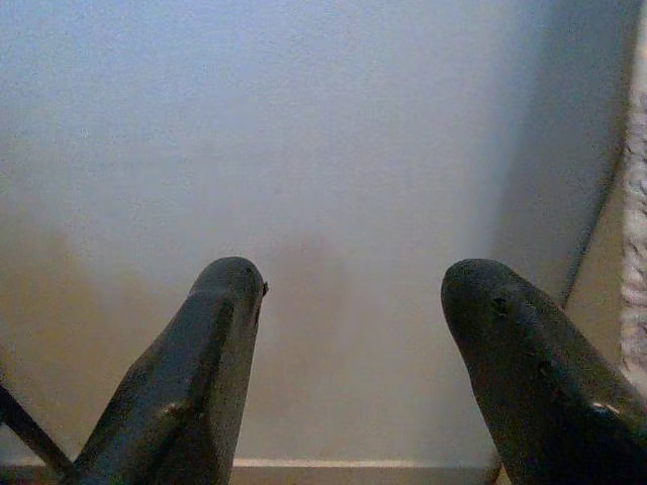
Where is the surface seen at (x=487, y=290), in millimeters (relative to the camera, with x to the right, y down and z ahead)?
(33, 10, 81)

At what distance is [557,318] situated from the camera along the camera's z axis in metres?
0.071

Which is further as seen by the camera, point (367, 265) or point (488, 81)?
point (367, 265)

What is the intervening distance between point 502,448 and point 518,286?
32 millimetres

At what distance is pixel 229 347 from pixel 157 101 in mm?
374

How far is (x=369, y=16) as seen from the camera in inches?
13.67

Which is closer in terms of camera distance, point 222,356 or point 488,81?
point 222,356

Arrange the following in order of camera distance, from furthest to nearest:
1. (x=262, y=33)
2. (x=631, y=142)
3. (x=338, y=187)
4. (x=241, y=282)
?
1. (x=338, y=187)
2. (x=262, y=33)
3. (x=631, y=142)
4. (x=241, y=282)

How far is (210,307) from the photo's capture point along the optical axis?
0.075m

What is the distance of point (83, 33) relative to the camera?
35.7 cm

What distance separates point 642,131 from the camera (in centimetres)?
25.9

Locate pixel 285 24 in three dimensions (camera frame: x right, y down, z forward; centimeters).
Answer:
(-3.2, -18.7, 35.0)

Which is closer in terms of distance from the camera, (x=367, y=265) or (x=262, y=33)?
(x=262, y=33)

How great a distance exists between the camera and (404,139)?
404 mm

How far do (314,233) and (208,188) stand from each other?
0.125 m

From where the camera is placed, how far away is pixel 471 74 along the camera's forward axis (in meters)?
0.364

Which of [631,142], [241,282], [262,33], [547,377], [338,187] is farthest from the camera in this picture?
[338,187]

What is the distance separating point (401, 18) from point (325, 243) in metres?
0.236

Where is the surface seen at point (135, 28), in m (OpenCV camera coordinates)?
(-0.162, -0.185, 0.354)

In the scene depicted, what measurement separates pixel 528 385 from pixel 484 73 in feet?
1.167

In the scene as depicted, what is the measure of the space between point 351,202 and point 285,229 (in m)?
0.080

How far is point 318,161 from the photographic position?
0.414 m

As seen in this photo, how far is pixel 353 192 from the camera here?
434mm
